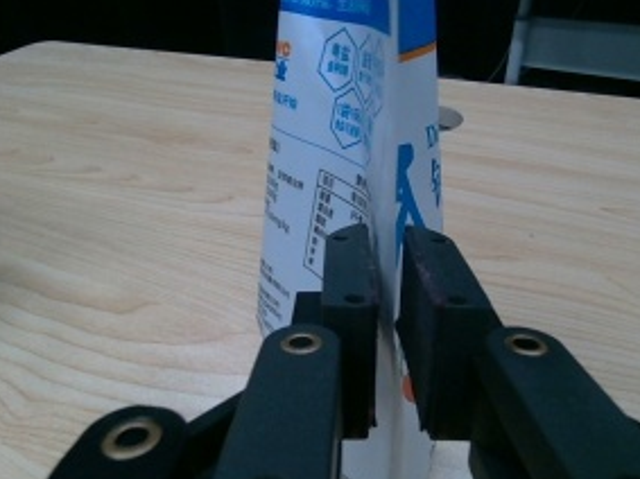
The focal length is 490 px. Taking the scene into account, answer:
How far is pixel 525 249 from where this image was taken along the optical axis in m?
0.26

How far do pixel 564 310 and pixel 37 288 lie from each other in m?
0.27

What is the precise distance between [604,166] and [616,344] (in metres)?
0.16

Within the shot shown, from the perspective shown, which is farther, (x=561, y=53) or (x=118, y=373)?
(x=561, y=53)

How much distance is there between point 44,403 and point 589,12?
1.61m

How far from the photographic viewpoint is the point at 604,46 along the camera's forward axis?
1347 millimetres

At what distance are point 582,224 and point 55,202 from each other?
335mm

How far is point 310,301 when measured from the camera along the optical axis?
0.293ft

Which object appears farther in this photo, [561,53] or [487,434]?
[561,53]

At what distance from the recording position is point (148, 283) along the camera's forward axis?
266mm

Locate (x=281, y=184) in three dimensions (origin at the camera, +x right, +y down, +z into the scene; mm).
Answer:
(-10, -15, 138)

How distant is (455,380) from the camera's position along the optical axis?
0.246 feet

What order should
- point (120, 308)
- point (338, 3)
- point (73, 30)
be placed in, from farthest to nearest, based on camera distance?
point (73, 30) → point (120, 308) → point (338, 3)

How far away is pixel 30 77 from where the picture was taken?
1.811 ft

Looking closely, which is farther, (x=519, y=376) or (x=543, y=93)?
(x=543, y=93)

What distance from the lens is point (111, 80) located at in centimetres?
52.3

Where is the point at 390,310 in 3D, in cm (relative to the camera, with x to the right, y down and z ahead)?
(1.4, 1.4, 9.7)

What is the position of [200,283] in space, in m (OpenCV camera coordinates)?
(-0.063, 0.023, 0.262)

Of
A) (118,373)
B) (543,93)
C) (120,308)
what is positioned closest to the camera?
(118,373)

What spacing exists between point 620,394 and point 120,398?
20.4 cm

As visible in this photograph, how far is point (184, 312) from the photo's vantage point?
24.6 cm

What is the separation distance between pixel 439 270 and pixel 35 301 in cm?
24.9

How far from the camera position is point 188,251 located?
11.21 inches
